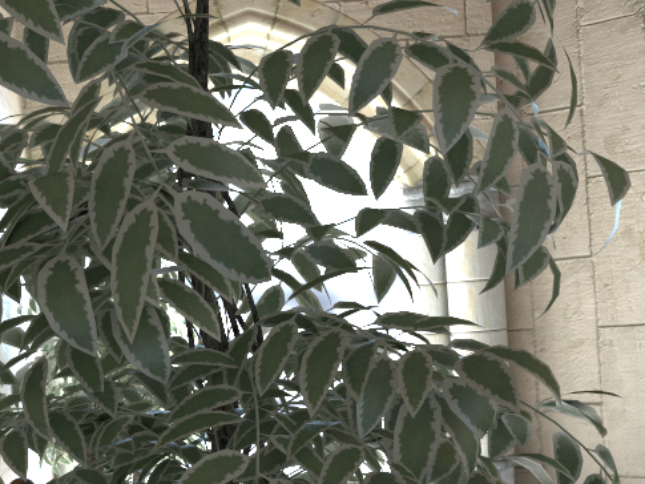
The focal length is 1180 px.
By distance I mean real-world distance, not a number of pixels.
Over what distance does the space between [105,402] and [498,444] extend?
43cm

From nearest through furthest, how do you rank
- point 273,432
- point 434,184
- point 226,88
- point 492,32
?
point 273,432 < point 226,88 < point 492,32 < point 434,184

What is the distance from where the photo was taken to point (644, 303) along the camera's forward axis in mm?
5303

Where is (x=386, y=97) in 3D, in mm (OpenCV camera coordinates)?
(49, -111, 944)

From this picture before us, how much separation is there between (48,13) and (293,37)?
4.75 metres

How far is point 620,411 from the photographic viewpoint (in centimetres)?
536

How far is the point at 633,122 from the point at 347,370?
4.78m

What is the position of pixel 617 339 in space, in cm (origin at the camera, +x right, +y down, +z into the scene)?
(132, 44, 537)

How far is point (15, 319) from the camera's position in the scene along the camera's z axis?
3.45 ft

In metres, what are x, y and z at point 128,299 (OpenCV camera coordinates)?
(-0.12, 0.03, 0.69)

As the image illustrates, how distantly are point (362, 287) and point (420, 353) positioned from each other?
6475 millimetres

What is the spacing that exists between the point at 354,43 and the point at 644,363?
463cm

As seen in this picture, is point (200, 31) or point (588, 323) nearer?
point (200, 31)

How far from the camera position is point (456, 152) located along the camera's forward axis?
104cm

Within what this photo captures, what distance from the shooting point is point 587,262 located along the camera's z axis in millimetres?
5467

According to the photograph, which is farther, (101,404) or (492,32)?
(492,32)

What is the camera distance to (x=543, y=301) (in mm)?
5594

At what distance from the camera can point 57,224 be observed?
682 mm

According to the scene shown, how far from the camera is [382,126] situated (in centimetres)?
107

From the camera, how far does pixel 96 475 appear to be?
90 cm

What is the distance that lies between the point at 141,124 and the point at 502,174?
363 mm

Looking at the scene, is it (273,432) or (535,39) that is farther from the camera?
(535,39)

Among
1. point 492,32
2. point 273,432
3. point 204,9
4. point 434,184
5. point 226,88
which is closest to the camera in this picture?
point 273,432
